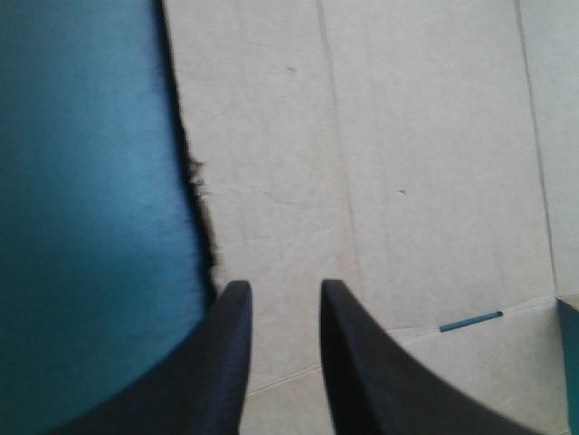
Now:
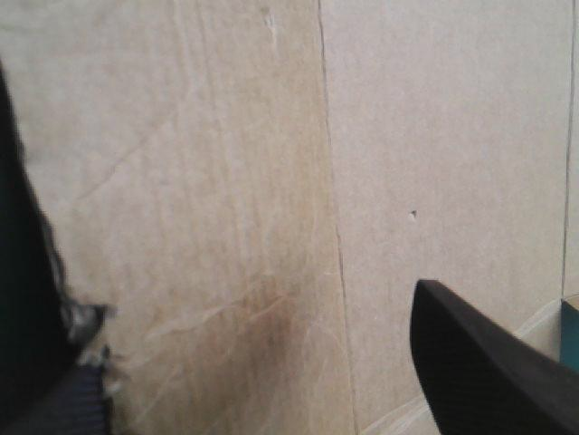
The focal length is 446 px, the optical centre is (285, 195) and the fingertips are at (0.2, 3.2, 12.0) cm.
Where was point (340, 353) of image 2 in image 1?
[352, 267]
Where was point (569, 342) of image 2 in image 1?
[570, 336]
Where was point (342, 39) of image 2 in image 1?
[346, 84]
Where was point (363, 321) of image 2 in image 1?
[368, 252]
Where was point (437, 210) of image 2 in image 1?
[420, 194]
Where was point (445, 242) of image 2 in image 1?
[429, 216]
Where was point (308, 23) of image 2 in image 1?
[321, 75]
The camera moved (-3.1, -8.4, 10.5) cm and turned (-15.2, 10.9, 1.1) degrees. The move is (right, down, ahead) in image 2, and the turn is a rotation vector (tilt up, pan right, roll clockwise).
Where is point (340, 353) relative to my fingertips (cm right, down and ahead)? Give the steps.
Match in image 1: (352, 267)
Lens distortion: small
Without the rotation = (352, 267) rotated by (15.2, -10.9, -1.1) degrees = (266, 147)
Shift in y = 147 - 353 = -206 px
Pixels from centre = 147 - 195 = -48 px
Depth = (focal length · move down - pixels from centre · move ahead) / shift = (446 · (-8.4) - (-48) · 10.5) / (-206) = (-3746.4 - (-504)) / (-206) = -3242.4 / (-206) = 15.7 cm
Right of the camera = (x - centre x) · depth / focal length = (340 - 285) · 15.7 / 446 = 1.9 cm
Down from the camera = (y - centre y) · depth / focal length = (353 - 195) · 15.7 / 446 = 5.6 cm
From the fingertips = (right, down, depth) - fingertips = (1.9, 5.6, 15.7) - (0.2, 3.2, 12.0) = (1.7, 2.4, 3.7) cm
Between the fingers? no
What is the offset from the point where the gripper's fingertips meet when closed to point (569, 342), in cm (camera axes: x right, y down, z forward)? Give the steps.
Match in image 1: (570, 336)
Lens distortion: small
Without the rotation = (570, 336) rotated by (15.2, -10.9, -1.1) degrees = (454, 202)
Shift in y = 202 - 342 = -140 px
Pixels from centre = 202 - 195 = 7 px
Depth = (focal length · move down - pixels from centre · move ahead) / shift = (446 · (-8.4) - 7 · 10.5) / (-140) = (-3746.4 - 73.5) / (-140) = -3819.9 / (-140) = 27.3 cm
Right of the camera ≈ 17.1 cm
Down from the camera ≈ 8.9 cm
From the fingertips = (right, down, depth) - fingertips = (17.1, 8.9, 27.3) - (0.2, 3.2, 12.0) = (16.9, 5.7, 15.3) cm
Between the fingers? no
